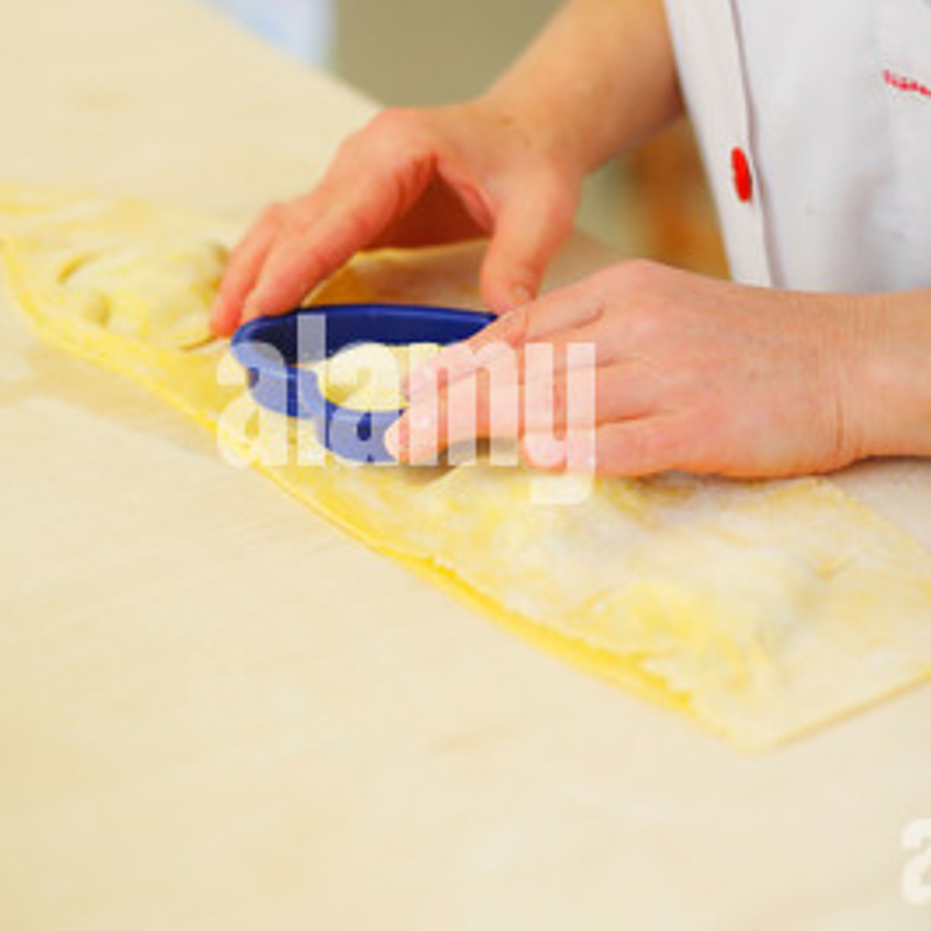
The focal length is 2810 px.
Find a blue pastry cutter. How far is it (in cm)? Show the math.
Location: (327, 337)
Opposite edges: (250, 386), (491, 320)
Size in pixels = sqrt((491 - 250)^2 + (386 - 320)^2) = 250 px
Actual size: about 9.0 cm
Distance = focal length * actual size / size in pixels = 2810 * 9.0 / 250 = 101.2 cm
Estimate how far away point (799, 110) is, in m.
1.07
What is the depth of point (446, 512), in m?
0.93
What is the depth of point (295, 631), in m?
0.88
